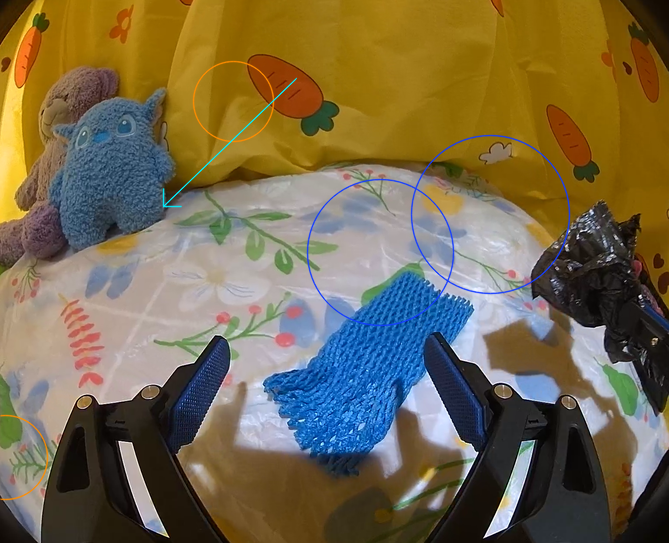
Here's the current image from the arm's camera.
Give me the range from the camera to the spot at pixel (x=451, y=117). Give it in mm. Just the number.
309
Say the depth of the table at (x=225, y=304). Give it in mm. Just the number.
202
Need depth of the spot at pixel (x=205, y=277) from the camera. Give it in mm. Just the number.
224
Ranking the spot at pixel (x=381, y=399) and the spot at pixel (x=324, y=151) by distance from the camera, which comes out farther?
spot at pixel (x=324, y=151)
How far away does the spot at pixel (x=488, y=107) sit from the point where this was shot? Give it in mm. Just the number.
284
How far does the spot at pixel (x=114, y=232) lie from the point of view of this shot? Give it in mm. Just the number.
263
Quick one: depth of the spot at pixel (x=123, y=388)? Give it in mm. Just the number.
127
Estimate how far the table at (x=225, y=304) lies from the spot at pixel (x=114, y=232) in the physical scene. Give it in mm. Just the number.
232
